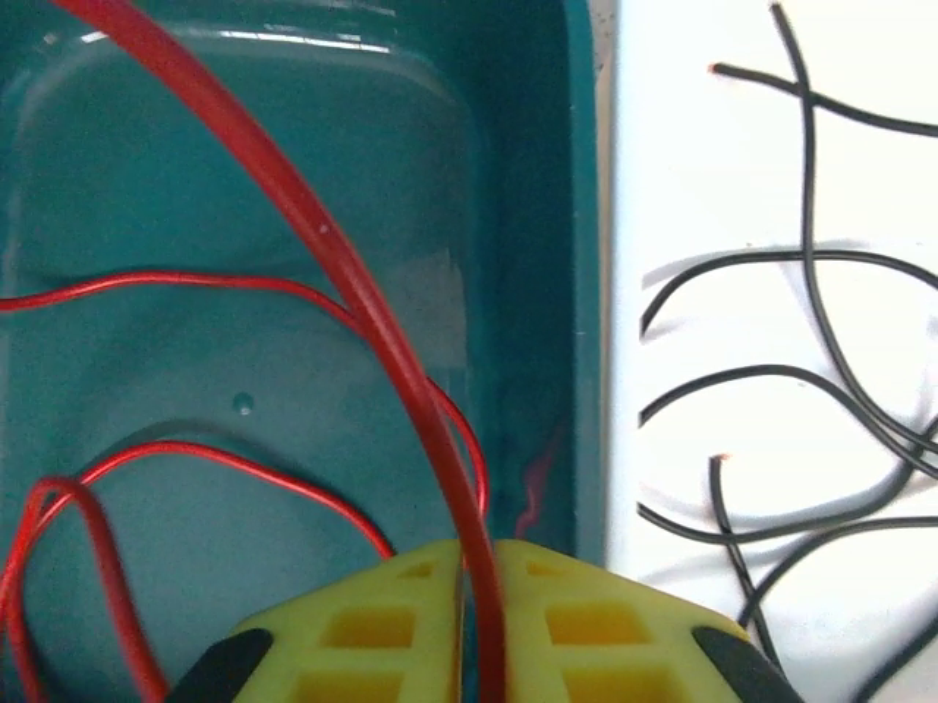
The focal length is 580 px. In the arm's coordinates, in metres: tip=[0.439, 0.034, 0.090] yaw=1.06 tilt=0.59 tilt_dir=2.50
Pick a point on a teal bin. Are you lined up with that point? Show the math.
Teal bin: at (437, 117)
Going straight down, the gripper lands at: (479, 570)
Gap right in the image ~ -0.006 m
Gap up in the image ~ 0.116 m
Image right, in the arm's axes = (cos(yaw), sin(yaw)) = (cos(1.06), sin(1.06)) = (0.489, 0.872)
Image up, in the arm's axes = (-sin(yaw), cos(yaw)) = (-0.872, 0.489)
Move = gap right * image right + gap up * image up = -0.006 * (0.489, 0.872) + 0.116 * (-0.872, 0.489) = (-0.104, 0.051) m
Goal = tip + move = (0.439, 0.034) + (-0.104, 0.051) = (0.335, 0.085) m
Length of the move = sqrt((-0.104)**2 + 0.051**2) = 0.116 m
Lined up (within 0.02 m)? 0.116 >= 0.02, so no
